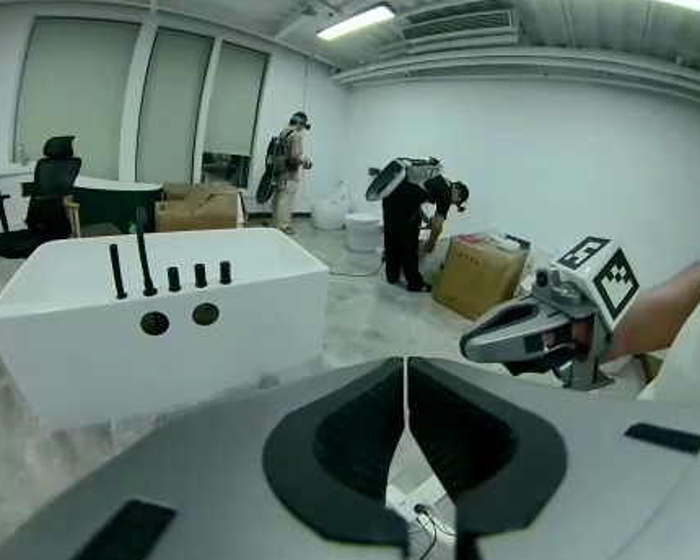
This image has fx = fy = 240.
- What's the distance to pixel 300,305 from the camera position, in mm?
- 1245 millimetres.
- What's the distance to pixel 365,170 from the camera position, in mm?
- 3758 millimetres.
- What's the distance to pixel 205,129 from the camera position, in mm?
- 2976 millimetres.
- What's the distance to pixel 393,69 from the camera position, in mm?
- 2591 millimetres.
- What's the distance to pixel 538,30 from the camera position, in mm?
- 1185 millimetres.
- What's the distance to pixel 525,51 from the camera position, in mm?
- 1275 millimetres.
